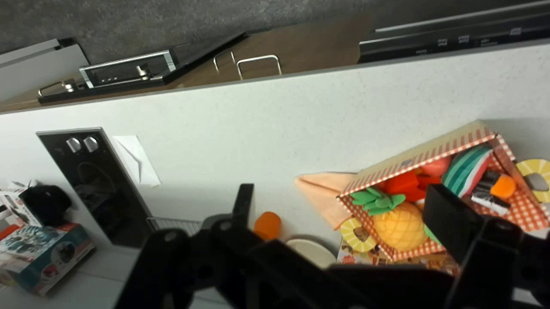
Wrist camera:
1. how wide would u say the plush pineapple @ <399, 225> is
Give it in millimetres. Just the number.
77
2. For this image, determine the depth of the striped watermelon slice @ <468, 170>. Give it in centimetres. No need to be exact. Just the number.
49
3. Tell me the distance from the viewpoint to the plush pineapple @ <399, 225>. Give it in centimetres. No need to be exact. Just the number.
55
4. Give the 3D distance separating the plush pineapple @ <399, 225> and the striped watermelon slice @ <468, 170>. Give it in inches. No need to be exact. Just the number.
6
